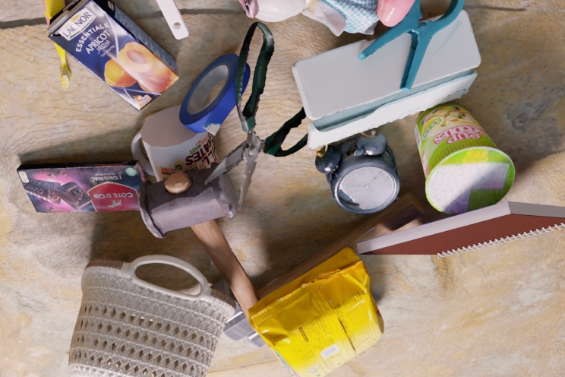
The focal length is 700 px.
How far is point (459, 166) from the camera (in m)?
0.748
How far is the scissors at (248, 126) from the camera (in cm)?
72.5
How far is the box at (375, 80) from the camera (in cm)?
75.9
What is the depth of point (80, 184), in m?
0.820
